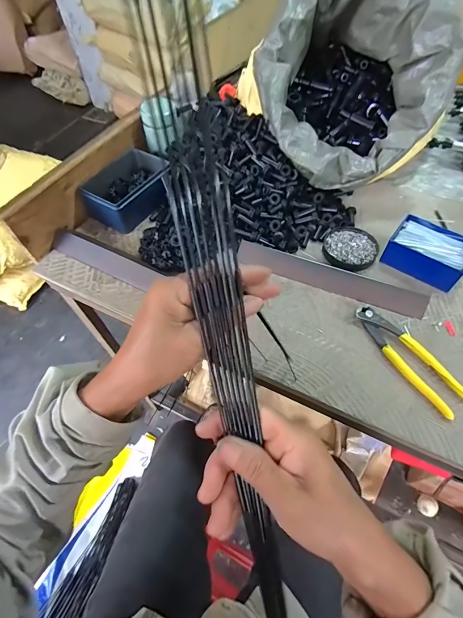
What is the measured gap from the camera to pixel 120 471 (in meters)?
1.109

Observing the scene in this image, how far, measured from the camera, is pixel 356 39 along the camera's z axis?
588mm

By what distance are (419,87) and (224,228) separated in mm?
369

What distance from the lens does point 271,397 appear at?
1076 mm

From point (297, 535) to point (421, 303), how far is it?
0.378 metres

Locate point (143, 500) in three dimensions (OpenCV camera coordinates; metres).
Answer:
(-0.147, 0.318, 0.540)

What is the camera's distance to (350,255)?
20.61 inches

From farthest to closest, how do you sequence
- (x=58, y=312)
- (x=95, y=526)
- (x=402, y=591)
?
(x=58, y=312)
(x=95, y=526)
(x=402, y=591)

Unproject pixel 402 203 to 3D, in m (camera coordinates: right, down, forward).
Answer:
(0.324, -0.200, 0.617)

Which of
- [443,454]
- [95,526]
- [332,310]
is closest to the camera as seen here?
[443,454]

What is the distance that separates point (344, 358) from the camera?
0.430 meters

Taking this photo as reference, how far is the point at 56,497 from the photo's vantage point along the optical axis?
25.5 cm

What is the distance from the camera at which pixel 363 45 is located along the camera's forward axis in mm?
581

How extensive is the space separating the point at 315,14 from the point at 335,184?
283 millimetres

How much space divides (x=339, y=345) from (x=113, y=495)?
0.990 meters

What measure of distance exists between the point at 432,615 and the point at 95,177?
2.219 ft

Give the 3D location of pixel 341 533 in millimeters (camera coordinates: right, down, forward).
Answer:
(65, 131, 190)

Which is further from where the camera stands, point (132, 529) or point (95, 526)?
point (95, 526)

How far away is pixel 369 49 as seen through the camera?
57.3 cm

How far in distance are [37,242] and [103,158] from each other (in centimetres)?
19.0

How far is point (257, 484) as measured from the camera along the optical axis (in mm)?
202

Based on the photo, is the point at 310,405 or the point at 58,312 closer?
the point at 310,405
